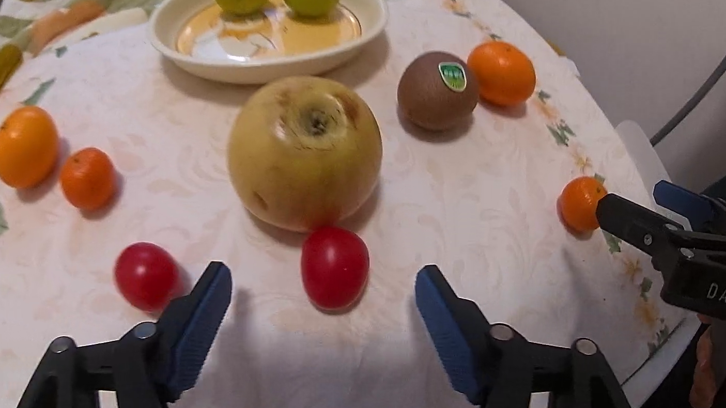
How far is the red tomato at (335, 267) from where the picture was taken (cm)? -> 12.4 cm.
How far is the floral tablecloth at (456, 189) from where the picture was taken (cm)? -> 17.7 cm.
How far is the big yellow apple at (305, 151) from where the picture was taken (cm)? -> 11.7 cm.
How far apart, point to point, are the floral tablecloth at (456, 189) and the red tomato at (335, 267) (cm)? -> 9.5 cm.
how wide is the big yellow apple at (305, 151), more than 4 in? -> Nope.
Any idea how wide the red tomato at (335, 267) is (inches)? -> 1.1 in.
